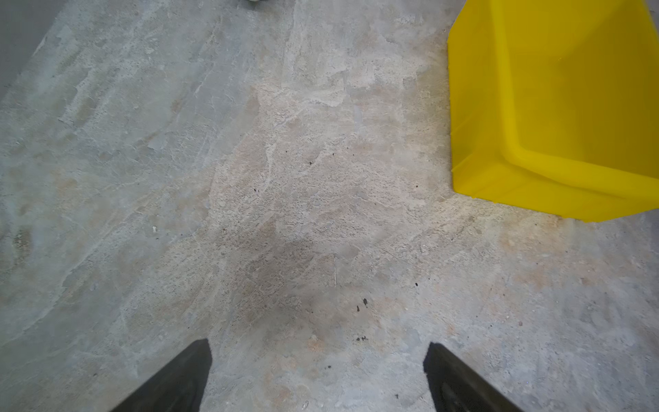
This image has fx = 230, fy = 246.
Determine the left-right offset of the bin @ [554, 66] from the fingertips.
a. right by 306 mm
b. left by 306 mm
a
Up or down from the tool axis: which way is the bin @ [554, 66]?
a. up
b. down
a
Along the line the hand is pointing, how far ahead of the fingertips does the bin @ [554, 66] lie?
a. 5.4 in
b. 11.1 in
b
